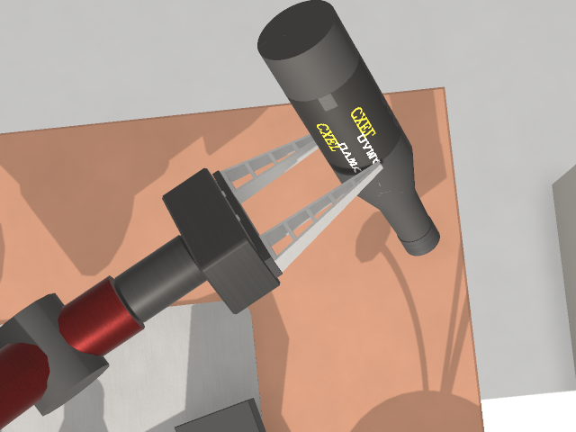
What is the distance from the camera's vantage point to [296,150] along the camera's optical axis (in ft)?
3.392

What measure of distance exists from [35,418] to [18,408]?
14.8 centimetres

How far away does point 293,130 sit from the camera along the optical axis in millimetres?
1126

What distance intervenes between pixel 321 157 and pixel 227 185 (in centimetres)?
11.8

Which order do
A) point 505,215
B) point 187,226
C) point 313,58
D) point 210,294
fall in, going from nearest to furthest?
point 313,58 → point 187,226 → point 210,294 → point 505,215

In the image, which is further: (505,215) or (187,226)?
(505,215)

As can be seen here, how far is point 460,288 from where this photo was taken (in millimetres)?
1107

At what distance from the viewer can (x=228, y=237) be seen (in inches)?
37.95

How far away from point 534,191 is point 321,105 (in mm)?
1071

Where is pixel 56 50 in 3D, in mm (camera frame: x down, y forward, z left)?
(-244, 2010, 343)

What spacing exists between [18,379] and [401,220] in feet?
1.021

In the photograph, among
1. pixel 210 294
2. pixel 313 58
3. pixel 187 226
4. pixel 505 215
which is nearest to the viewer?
pixel 313 58

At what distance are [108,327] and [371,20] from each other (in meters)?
1.104

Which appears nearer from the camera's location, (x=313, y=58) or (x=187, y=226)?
(x=313, y=58)

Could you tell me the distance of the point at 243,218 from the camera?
39.34 inches

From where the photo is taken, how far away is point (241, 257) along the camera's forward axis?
961 millimetres

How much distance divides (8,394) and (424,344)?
343 mm

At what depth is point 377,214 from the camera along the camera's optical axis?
111.6cm

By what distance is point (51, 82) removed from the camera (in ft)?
6.578

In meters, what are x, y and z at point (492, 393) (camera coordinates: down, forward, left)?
(0.253, 1.933, -0.291)

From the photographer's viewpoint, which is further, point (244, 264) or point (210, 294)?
point (210, 294)

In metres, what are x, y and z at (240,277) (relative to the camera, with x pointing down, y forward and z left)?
(0.044, 0.970, 0.034)

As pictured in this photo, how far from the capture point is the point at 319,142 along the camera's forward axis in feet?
3.221
